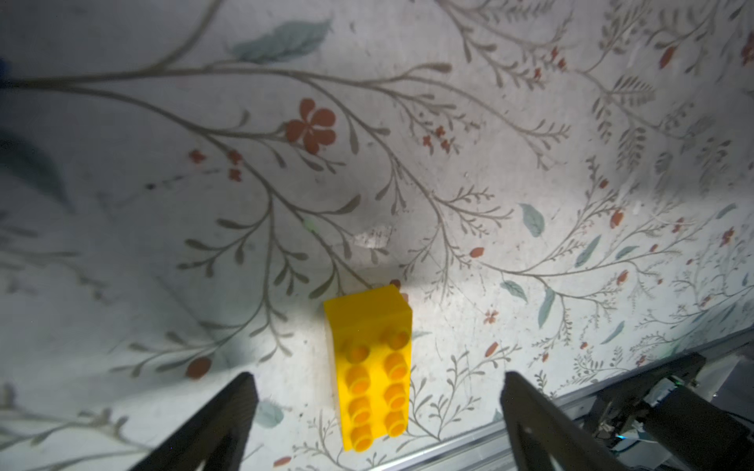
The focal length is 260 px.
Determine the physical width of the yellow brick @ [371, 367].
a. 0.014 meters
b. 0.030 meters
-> b
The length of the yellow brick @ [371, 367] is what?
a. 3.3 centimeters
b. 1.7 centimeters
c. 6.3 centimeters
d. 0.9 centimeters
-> c
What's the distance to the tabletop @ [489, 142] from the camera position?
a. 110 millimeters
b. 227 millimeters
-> a
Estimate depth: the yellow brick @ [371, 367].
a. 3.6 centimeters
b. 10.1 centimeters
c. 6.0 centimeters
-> b
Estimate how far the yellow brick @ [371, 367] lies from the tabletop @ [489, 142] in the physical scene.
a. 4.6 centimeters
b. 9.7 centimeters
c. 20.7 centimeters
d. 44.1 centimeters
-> b
